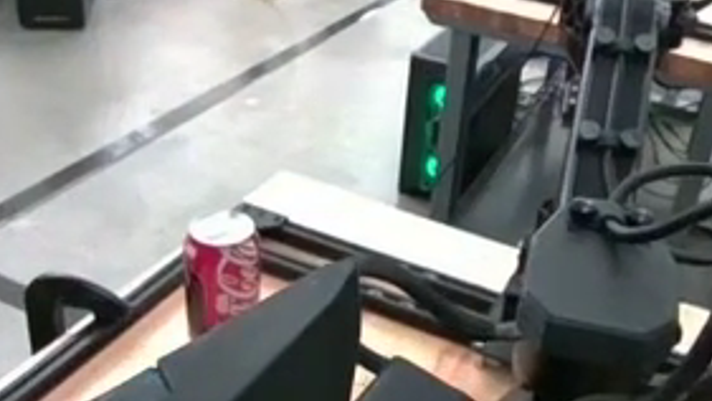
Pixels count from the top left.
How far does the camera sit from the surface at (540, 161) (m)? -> Somewhere near 2.56 m.
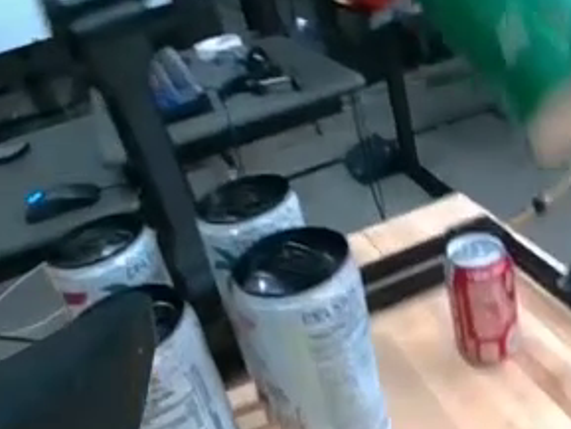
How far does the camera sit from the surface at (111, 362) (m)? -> Somewhere near 0.09 m.
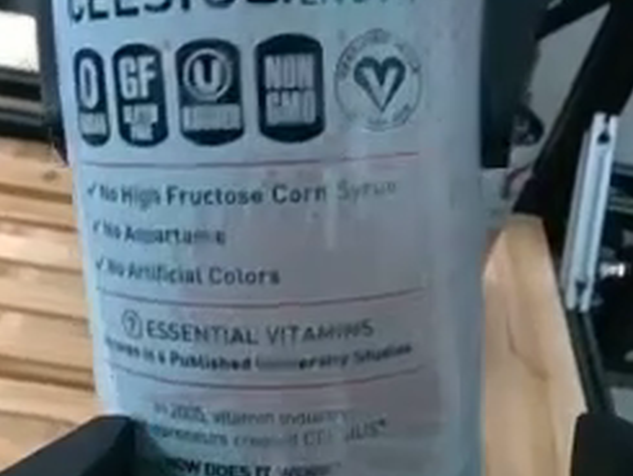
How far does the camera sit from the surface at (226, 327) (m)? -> Somewhere near 0.10 m.
